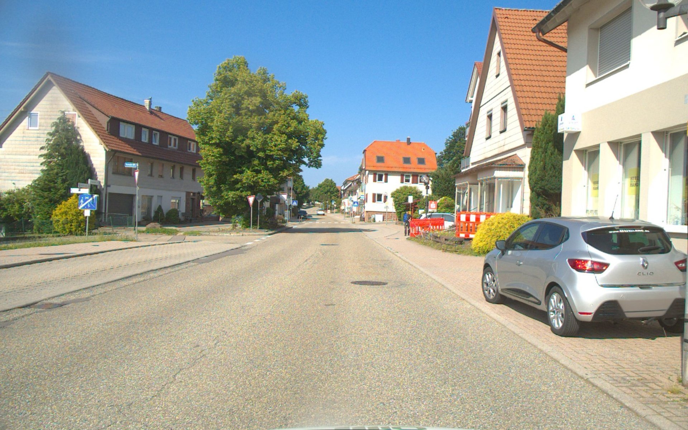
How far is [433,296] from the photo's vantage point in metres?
10.7

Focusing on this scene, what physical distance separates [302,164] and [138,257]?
2614cm

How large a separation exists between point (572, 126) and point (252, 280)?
30.5 feet

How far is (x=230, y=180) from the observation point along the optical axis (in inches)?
1581

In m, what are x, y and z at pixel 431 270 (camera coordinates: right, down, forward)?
(2.20, 1.49, 15.45)

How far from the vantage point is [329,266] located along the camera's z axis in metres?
16.6

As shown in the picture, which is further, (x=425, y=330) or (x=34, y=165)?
(x=34, y=165)

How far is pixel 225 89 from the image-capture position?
136 ft

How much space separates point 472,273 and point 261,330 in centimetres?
840

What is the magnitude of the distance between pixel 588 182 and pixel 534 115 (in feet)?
25.9

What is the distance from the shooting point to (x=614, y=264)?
250 inches

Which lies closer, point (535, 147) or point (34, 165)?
point (535, 147)

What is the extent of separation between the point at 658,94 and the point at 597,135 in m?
2.77

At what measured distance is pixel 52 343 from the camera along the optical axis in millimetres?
6699

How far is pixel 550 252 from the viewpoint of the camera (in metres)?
7.85

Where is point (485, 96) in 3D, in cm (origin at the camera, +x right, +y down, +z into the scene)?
(710, -577, 3038)

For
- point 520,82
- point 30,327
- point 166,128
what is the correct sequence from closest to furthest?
point 30,327, point 520,82, point 166,128

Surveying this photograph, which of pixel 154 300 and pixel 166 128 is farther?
pixel 166 128

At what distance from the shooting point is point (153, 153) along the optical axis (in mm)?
49676

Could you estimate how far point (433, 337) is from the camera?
7214mm

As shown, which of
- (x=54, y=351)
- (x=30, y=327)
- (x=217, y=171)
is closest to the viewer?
(x=54, y=351)

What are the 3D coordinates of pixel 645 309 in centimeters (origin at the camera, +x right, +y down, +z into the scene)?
(347, 110, 678)

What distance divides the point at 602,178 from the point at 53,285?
1264 cm
